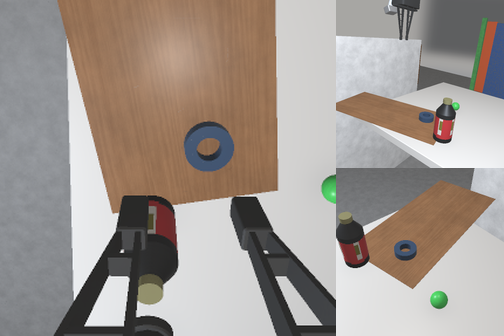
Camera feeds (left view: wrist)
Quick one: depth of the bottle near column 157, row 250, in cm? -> 36.9 cm.
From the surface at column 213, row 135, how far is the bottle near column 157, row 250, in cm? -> 15.5 cm.
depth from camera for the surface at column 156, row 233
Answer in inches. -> 15.2 in.
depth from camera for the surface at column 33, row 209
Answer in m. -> 1.458 m.
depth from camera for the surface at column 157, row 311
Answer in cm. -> 56.6 cm.
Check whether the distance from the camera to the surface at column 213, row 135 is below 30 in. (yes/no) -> Yes.
